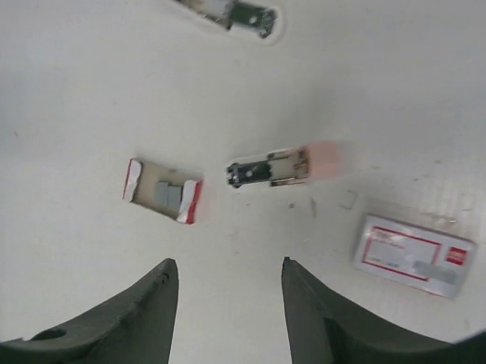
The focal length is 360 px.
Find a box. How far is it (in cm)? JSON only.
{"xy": [429, 260], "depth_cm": 23.0}
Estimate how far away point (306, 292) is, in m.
0.106
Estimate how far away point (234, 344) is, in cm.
30.7
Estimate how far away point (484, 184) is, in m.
0.224
